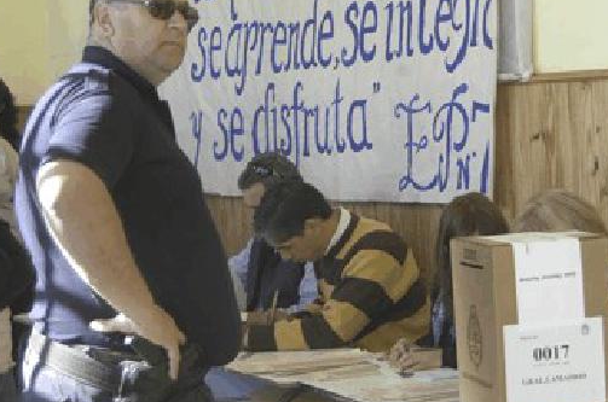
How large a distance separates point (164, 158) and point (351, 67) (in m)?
2.73

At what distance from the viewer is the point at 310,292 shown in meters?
5.44

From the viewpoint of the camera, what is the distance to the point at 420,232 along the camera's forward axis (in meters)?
5.46

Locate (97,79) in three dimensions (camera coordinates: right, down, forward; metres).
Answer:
(-0.42, -0.25, 3.12)

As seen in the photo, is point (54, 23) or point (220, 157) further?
point (54, 23)

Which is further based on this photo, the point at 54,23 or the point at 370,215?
the point at 54,23

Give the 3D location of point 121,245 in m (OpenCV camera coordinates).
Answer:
(-0.35, 0.09, 2.94)

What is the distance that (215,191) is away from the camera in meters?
6.85

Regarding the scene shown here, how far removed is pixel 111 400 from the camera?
3075 mm

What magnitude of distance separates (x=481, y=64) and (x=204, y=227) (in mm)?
2129

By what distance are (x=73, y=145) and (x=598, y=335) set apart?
122cm

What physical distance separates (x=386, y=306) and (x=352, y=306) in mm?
157

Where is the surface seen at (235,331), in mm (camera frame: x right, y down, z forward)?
(-145, 276, 3237)

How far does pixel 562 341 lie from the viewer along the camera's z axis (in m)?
3.31

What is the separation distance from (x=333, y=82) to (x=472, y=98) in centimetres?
92

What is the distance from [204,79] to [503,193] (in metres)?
2.17

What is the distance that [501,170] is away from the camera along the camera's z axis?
507cm

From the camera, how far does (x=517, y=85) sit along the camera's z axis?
496 cm

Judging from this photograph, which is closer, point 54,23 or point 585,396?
point 585,396

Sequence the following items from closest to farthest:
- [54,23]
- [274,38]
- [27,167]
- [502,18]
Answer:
[27,167], [502,18], [274,38], [54,23]

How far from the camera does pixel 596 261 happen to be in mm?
3297

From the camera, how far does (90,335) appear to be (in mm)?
3111

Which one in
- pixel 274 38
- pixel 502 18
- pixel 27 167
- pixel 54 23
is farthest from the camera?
pixel 54 23
